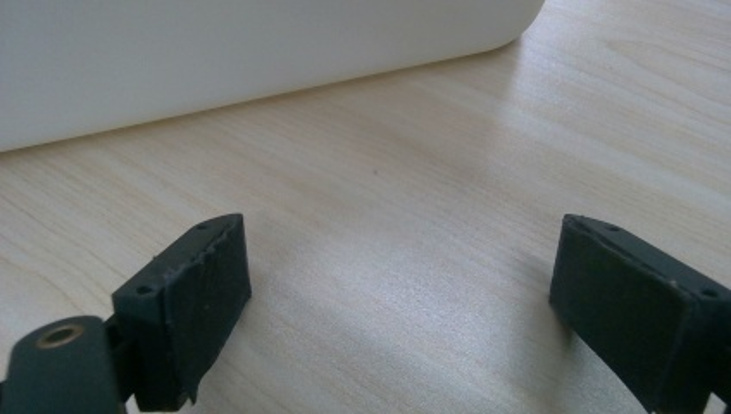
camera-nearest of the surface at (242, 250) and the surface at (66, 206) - the surface at (242, 250)
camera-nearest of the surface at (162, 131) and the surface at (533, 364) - the surface at (533, 364)
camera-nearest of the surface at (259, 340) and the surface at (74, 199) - the surface at (259, 340)
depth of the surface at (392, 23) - 12.5 centimeters
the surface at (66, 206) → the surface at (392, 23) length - 11.9 centimeters
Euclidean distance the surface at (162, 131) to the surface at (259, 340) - 8.1 centimeters
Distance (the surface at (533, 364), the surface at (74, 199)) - 14.1 centimeters
